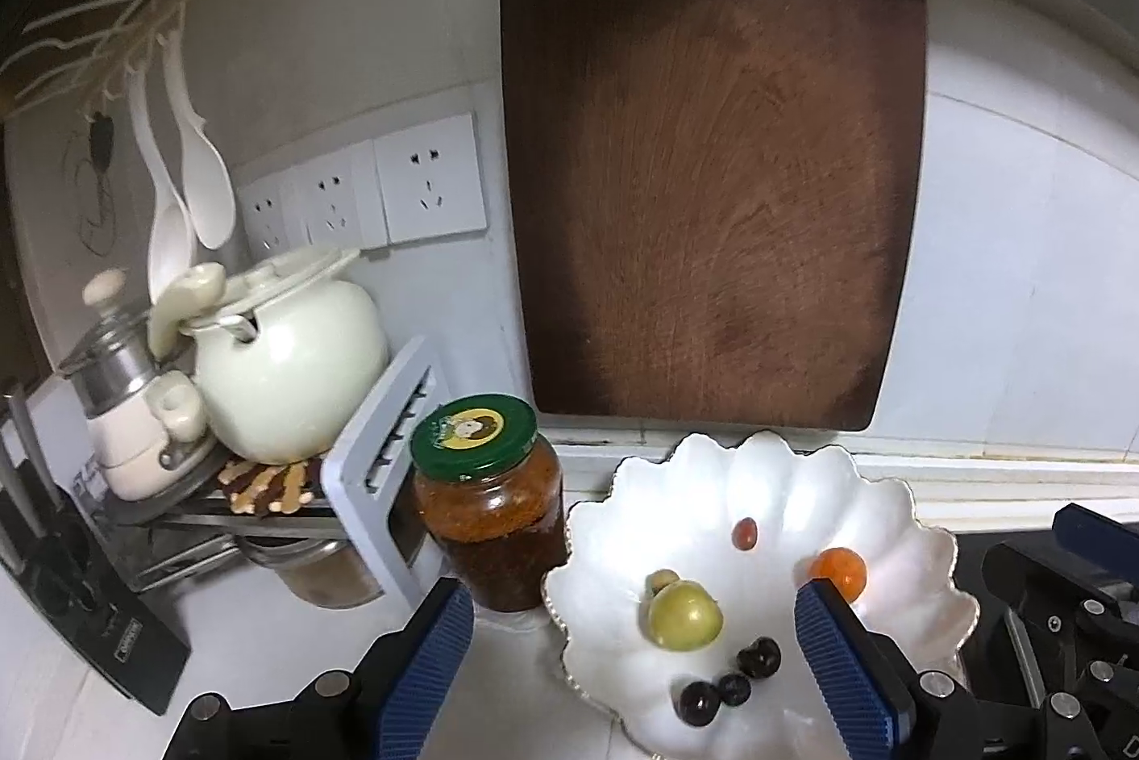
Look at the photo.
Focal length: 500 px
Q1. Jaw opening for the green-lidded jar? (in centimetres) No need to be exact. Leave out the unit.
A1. 9

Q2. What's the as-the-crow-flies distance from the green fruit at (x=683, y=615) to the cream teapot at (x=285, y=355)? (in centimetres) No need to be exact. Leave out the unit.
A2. 30

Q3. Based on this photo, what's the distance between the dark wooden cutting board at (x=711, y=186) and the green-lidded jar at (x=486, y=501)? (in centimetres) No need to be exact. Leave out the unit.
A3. 23

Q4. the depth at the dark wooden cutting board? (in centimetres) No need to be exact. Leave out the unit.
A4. 27

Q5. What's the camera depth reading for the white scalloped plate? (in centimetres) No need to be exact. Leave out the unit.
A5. 32

